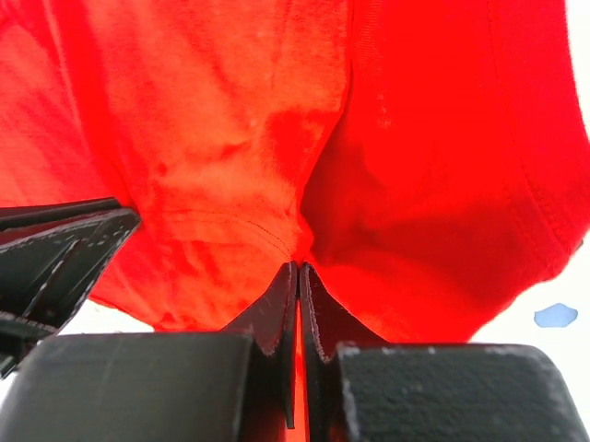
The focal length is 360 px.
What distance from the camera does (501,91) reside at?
4.00 inches

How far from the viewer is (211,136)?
165 mm

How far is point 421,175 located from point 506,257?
0.04 m

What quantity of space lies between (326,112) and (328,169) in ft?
0.07

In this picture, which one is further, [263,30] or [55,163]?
[55,163]

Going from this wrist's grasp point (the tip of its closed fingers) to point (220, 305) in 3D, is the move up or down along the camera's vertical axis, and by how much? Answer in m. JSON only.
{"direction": "down", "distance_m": 0.035}

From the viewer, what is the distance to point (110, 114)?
0.20 metres

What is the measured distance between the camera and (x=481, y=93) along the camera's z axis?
10.4cm

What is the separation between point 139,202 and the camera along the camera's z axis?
0.719ft

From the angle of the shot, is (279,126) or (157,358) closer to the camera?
(157,358)

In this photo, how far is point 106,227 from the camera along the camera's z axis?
0.703 feet

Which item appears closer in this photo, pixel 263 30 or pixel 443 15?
pixel 443 15

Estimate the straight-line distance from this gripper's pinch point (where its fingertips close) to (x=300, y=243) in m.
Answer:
0.01

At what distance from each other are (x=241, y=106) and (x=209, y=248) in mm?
94

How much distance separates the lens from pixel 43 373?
0.03 m

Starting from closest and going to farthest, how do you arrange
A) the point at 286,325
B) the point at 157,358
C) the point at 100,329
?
the point at 157,358
the point at 286,325
the point at 100,329

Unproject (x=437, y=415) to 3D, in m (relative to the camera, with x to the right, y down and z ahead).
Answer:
(0.011, 0.016, 0.030)

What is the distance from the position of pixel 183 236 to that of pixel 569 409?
0.20m

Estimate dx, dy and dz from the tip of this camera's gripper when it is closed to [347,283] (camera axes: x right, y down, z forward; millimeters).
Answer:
(22, 8, 17)

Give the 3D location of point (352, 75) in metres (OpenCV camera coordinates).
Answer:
(0.016, -0.049, 0.118)

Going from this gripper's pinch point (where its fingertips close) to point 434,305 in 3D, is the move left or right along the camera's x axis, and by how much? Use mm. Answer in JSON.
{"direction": "right", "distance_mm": 57}

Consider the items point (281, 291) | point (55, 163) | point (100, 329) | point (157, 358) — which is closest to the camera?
point (157, 358)

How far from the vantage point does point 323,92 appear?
124 millimetres

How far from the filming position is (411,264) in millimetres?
146

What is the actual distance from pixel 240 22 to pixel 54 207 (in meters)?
0.16

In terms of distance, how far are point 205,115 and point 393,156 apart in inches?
3.41

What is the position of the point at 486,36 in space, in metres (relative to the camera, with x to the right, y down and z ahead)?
(0.050, -0.052, 0.097)
